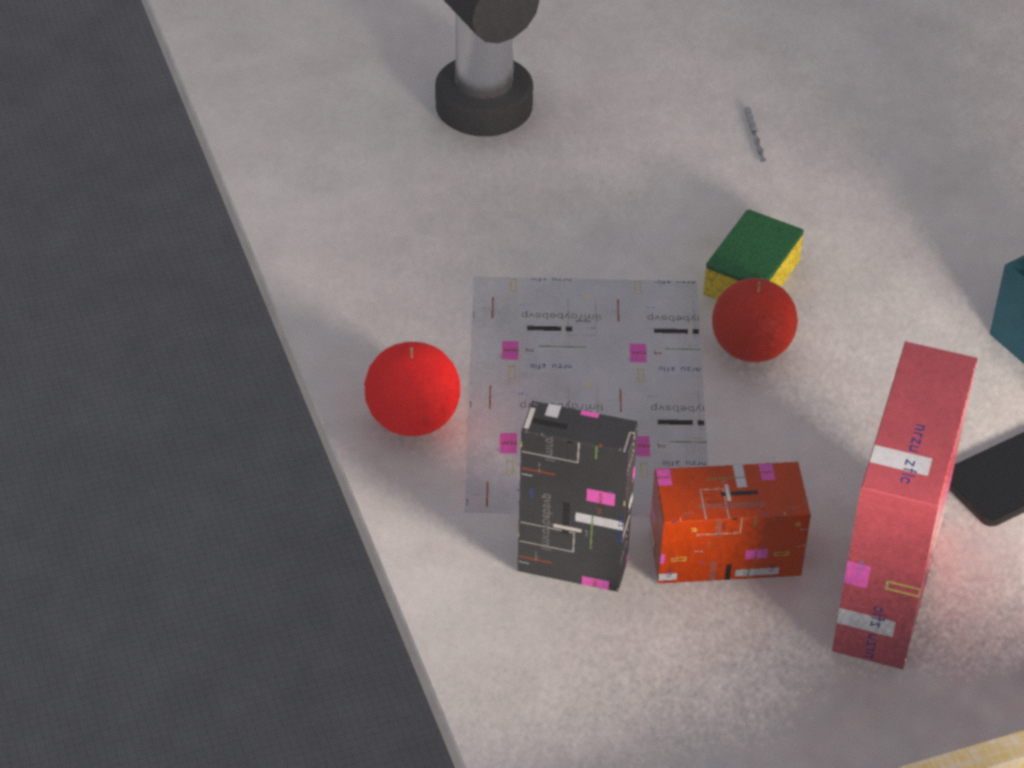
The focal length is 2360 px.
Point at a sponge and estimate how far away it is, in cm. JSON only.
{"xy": [754, 253], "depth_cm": 218.5}
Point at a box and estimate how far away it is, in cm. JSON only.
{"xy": [576, 495], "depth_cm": 187.7}
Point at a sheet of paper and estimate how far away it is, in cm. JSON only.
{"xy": [582, 367], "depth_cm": 213.3}
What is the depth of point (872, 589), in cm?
184.1
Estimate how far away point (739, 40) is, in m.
2.482
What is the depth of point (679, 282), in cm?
221.5
